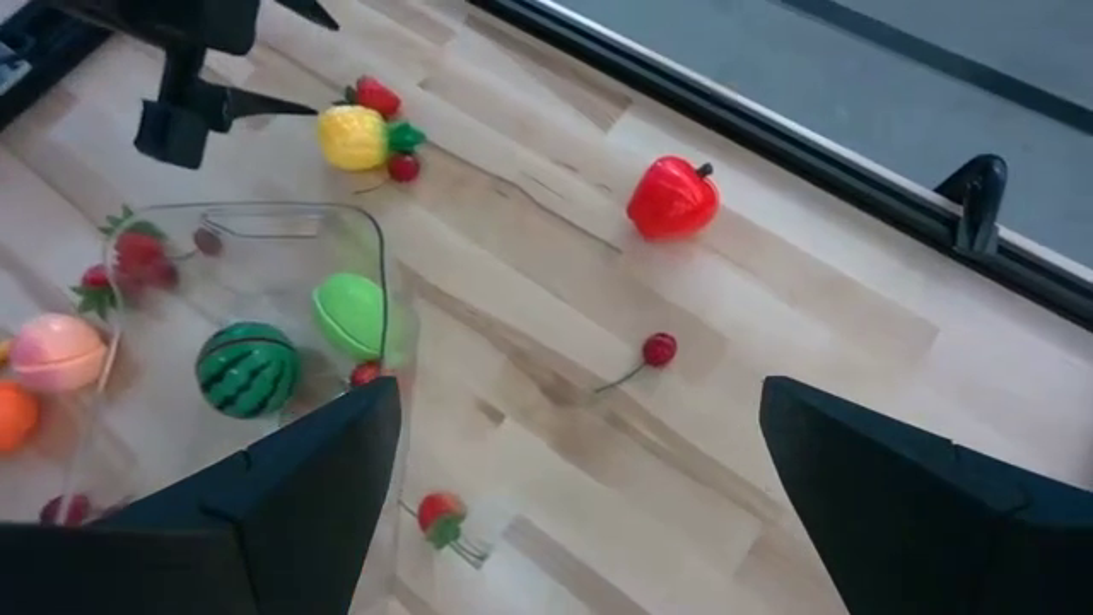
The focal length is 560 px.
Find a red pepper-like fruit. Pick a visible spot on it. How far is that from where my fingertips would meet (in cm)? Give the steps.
Where the fingertips would meet: pixel (598, 399), depth ≈ 10.9 cm
Red pepper-like fruit: pixel (673, 205), depth ≈ 37.2 cm
Ahead = object depth − fingertip depth = 37.2 − 10.9 = 26.3 cm
Right of the fingertips ≈ 7.6 cm
Down from the fingertips ≈ -8.5 cm
Total distance = √(ahead² + right² + down²) = √(26.3² + 7.6² + (-8.5)²) = 28.7 cm
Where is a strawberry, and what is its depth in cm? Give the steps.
Location: (441, 509)
Edges: (423, 498), (460, 536)
Apparent size = √((460 − 423)² + (536 − 498)²) = 53 px
Physical size ≈ 3.3 cm
Distance = focal length × physical size / apparent size = 560 × 3.3 / 53 = 34.9 cm
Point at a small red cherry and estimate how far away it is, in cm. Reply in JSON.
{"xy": [403, 168], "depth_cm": 43.3}
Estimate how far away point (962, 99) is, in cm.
140.6
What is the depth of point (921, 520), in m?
0.069
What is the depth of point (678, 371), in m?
0.379
